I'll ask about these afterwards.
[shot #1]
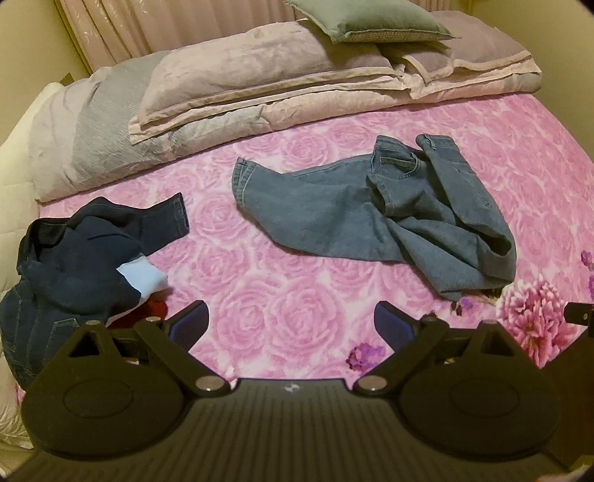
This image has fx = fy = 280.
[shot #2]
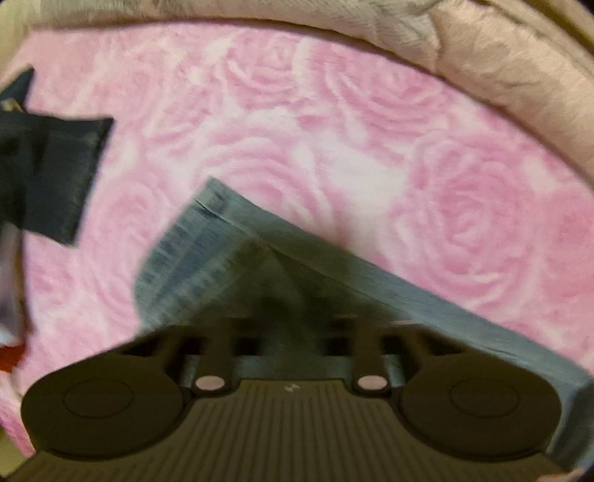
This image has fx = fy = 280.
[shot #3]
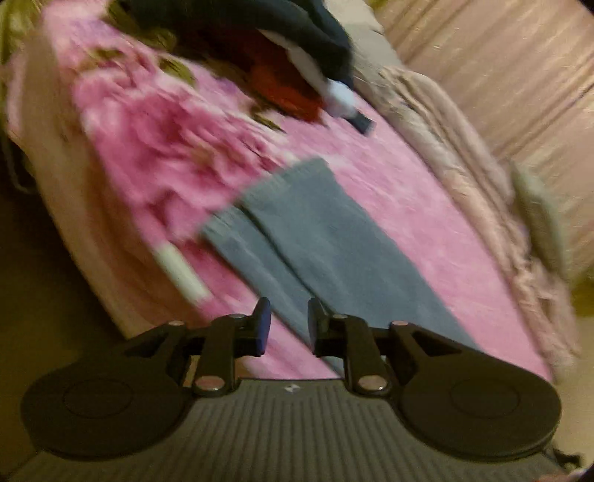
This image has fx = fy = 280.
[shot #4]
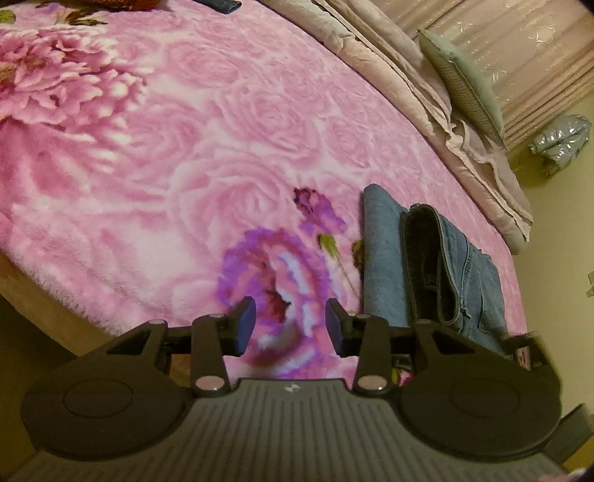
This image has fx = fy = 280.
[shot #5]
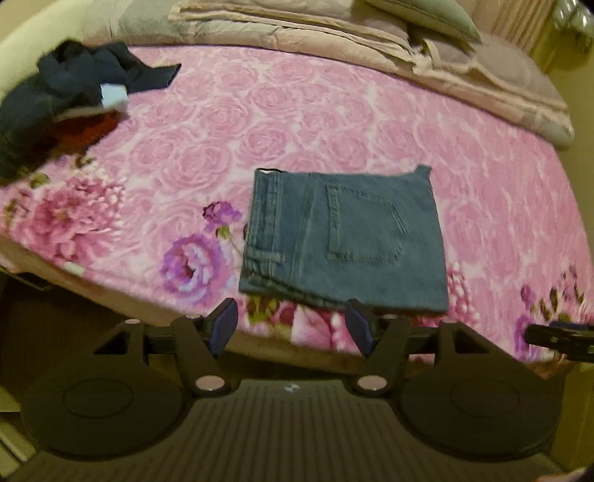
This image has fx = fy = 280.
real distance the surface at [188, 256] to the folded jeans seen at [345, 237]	23.0 centimetres.
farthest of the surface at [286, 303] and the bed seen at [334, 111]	The bed seen at [334, 111].
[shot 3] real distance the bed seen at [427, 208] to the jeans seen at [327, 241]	36.7 centimetres.
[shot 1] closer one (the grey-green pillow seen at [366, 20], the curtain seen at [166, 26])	The grey-green pillow.
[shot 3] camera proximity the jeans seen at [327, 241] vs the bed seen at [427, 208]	The jeans.
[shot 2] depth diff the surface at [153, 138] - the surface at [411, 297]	3.3 centimetres.
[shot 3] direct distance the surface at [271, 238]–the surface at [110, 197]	13.3 centimetres.
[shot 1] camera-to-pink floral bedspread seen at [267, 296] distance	46.7 centimetres.
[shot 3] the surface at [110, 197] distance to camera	17.5 centimetres.
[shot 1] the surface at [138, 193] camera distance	65.0 centimetres.
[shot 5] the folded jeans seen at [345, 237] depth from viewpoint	37.9 centimetres.
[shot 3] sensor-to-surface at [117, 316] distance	24.2 centimetres.
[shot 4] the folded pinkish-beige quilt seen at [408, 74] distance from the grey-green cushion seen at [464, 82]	18.4 centimetres.
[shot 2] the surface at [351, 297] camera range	15.6 centimetres.
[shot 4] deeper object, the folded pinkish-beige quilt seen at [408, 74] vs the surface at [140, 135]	The folded pinkish-beige quilt seen at [408, 74].
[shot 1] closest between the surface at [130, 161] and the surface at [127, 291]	The surface at [127, 291].
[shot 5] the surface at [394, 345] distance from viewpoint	7.8 centimetres.
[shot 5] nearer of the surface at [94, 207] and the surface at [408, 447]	The surface at [408, 447].
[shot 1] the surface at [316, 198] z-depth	52.6 centimetres.
